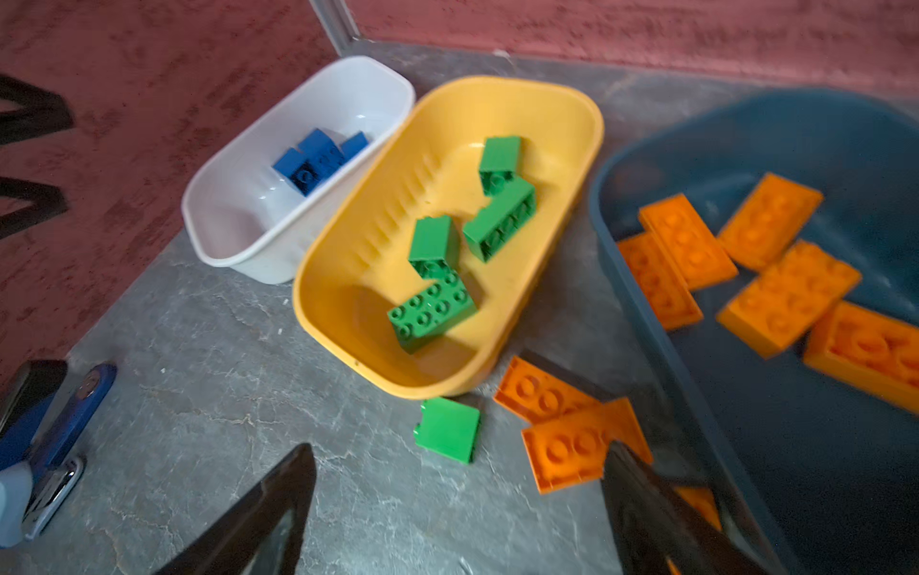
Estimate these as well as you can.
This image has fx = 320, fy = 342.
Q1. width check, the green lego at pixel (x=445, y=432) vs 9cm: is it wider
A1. No.

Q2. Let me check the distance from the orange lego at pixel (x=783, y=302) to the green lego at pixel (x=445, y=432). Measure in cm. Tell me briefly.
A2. About 21.3cm, straight-line.

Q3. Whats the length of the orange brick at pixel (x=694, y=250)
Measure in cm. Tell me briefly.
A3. I'd guess 6.6cm.

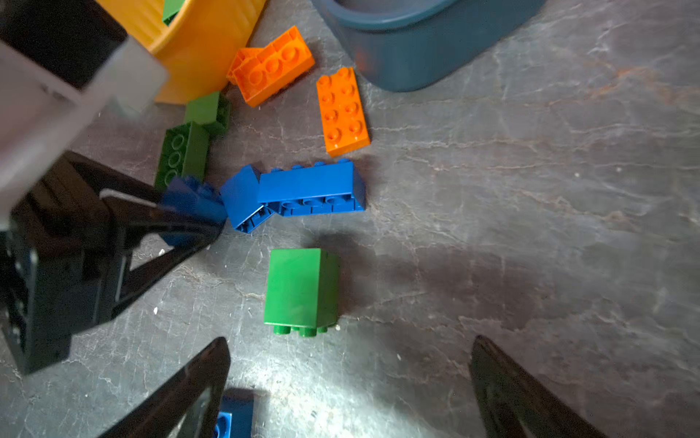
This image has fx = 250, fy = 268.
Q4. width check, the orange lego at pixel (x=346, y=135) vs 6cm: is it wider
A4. No.

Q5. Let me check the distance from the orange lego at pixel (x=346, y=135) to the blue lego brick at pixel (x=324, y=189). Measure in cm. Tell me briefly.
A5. About 5.2cm, straight-line.

